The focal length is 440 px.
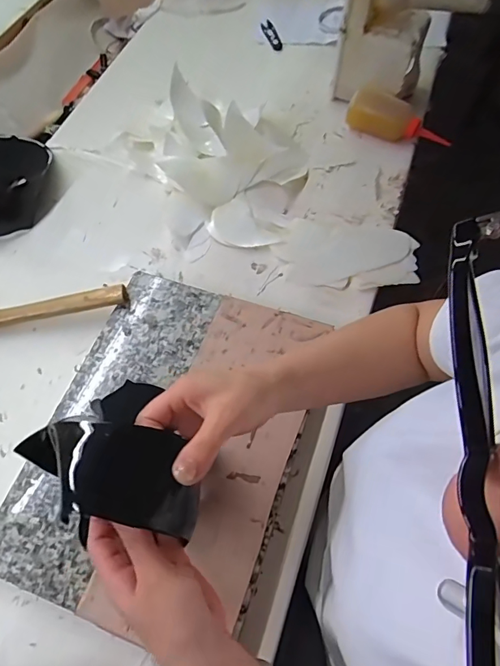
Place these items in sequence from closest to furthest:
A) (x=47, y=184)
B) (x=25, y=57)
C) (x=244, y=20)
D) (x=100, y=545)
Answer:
(x=100, y=545) < (x=47, y=184) < (x=25, y=57) < (x=244, y=20)

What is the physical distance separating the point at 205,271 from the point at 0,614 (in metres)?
0.457

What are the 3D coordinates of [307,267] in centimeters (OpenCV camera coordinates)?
(8.1, -9.2, 61.6)

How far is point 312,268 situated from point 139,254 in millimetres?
253

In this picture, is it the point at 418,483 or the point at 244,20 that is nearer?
the point at 418,483

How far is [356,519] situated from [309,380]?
0.405 ft

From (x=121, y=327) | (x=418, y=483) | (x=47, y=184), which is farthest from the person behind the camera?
(x=47, y=184)

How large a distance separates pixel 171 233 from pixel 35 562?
446 millimetres

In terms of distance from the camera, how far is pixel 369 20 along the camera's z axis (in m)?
0.668

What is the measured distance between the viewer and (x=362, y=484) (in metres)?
0.337

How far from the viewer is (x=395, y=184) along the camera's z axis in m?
0.692

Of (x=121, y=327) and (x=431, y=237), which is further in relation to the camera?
(x=431, y=237)

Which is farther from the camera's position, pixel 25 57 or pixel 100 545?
pixel 25 57

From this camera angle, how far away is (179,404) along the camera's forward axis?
34.0 centimetres

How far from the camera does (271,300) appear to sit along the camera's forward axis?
597 millimetres

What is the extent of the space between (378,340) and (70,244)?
489 millimetres

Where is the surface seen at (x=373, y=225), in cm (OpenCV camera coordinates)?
(18.3, -16.0, 65.6)

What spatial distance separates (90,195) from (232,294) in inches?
11.96

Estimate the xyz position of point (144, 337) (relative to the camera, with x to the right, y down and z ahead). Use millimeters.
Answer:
(-133, 5, 557)

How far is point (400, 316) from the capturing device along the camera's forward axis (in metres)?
0.451

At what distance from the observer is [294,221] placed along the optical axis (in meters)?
0.652

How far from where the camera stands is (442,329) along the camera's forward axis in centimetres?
40.0

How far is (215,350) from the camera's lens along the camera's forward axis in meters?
0.544
